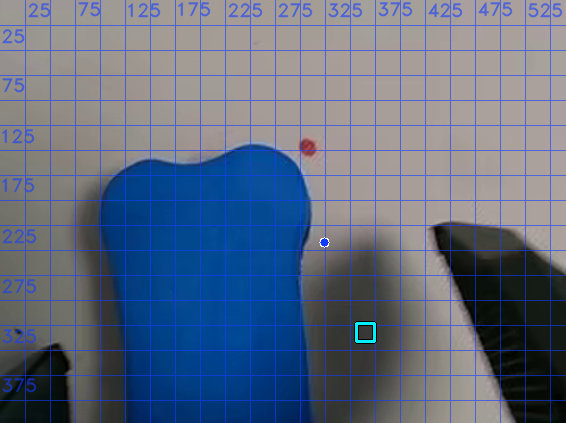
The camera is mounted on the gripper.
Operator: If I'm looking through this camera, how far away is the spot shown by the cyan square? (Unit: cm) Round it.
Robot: Depth: 17 centimetres.
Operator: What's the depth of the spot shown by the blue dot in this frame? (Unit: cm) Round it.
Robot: It's 17 centimetres away.
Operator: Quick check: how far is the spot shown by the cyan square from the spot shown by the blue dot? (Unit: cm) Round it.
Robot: Around 2 centimetres, point to point.
